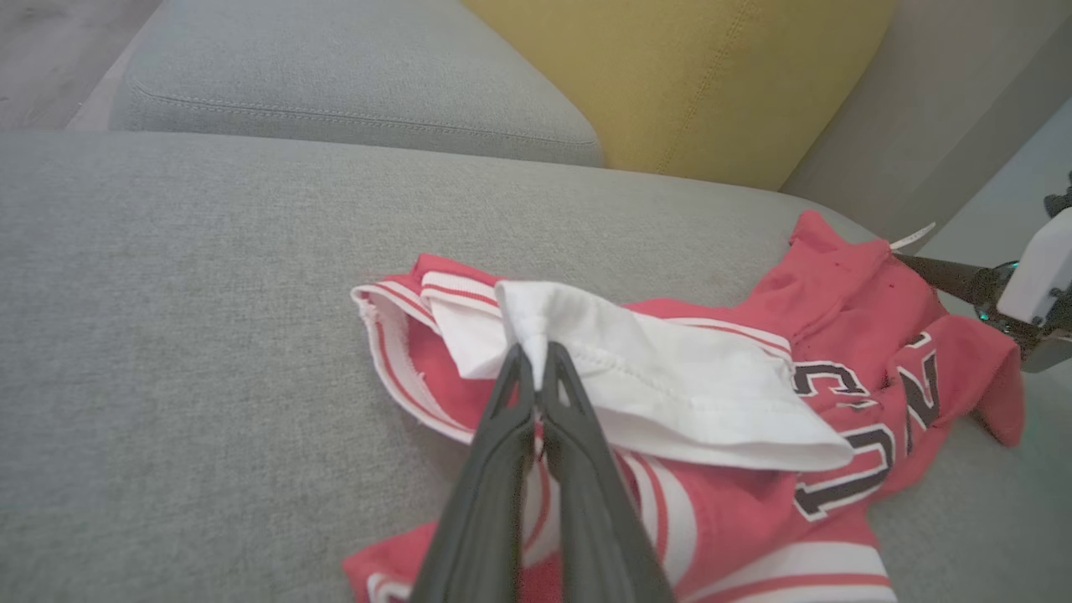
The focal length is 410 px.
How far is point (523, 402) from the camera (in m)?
0.083
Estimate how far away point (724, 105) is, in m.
0.519
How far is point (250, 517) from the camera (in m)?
0.108
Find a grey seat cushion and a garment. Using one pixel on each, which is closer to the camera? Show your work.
Grey seat cushion: pixel (363, 72), depth ≈ 43.6 cm
Garment: pixel (757, 533), depth ≈ 11.5 cm
Comparison: 11.5 < 43.6
Closer to the camera: garment
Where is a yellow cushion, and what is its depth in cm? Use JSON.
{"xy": [708, 82], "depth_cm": 50.3}
